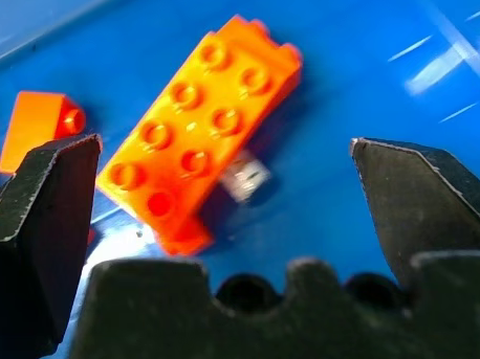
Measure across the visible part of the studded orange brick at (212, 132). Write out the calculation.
Real span ≈ 7.1 cm
Endpoints: (144, 222), (280, 44)
Apparent span = √((280 - 144)² + (222 - 44)²) = 224 px
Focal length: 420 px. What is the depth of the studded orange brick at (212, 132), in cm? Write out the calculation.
Depth = focal length · real span / apparent span = 420 · 7.1 / 224 = 13.3 cm
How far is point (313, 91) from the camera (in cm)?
14.5
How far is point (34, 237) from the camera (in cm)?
6.3
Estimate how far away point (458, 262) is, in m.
0.05
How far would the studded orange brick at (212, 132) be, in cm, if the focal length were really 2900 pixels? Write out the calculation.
Depth = focal length · real span / apparent span = 2900 · 7.1 / 224 = 91.9 cm
